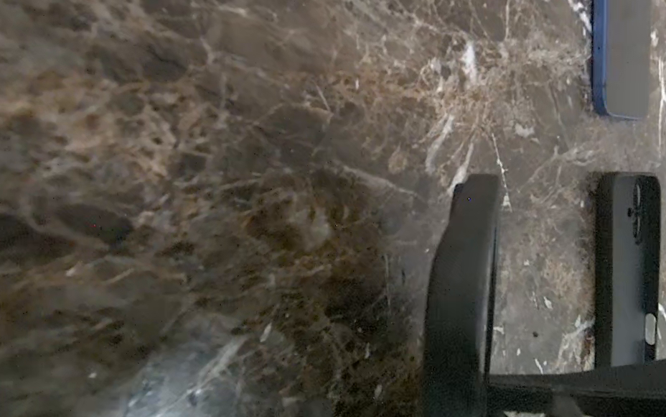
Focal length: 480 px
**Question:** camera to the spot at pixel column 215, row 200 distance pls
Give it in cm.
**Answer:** Depth: 12.5 cm.

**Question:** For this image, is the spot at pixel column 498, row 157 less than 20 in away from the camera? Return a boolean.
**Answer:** True

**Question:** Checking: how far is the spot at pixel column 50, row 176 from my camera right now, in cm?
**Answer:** That's 10.6 cm.

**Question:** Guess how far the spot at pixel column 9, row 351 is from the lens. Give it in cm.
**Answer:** The spot at pixel column 9, row 351 sits about 10.6 cm away.

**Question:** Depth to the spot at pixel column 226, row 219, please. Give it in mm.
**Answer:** Roughly 127 mm.

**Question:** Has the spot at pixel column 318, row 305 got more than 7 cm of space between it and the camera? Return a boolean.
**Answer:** True

